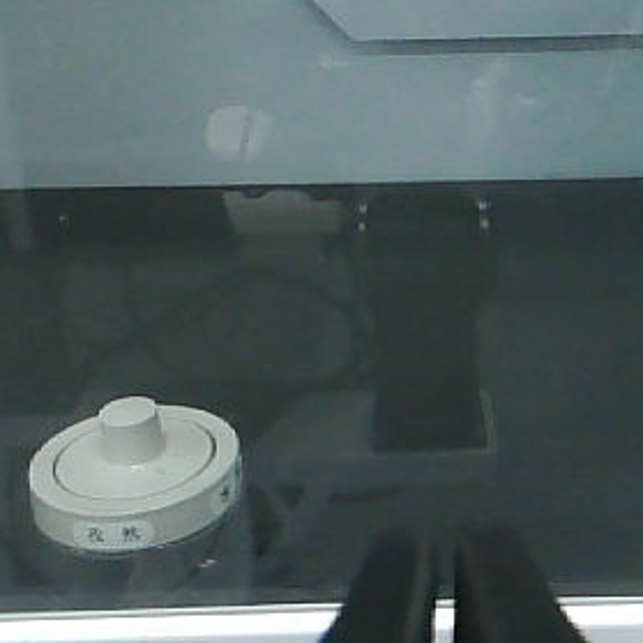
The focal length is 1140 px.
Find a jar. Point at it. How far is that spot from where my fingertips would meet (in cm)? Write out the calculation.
Where the fingertips would meet: at (451, 615), depth ≈ 12.0 cm
Jar: at (132, 478), depth ≈ 43.7 cm
Forward = object depth - fingertip depth = 43.7 - 12.0 = 31.7 cm
Right of the fingertips ≈ -12.2 cm
Down from the fingertips ≈ 2.6 cm
Distance = √(forward² + right² + down²) = √(31.7² + (-12.2)² + 2.6²) = 34.1 cm
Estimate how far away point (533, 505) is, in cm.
49.4
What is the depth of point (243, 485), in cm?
43.6
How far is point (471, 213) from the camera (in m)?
0.86
